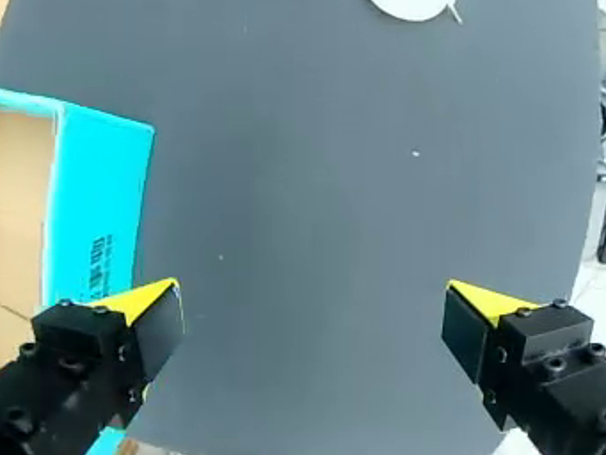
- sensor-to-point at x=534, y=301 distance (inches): 13.8
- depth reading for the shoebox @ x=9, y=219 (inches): 12.2
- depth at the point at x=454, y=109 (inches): 12.1
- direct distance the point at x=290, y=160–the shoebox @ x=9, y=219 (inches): 12.0
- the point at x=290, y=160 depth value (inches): 12.3
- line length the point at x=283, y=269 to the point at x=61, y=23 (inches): 12.9
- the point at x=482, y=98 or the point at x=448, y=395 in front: point at x=482, y=98
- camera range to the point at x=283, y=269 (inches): 13.0
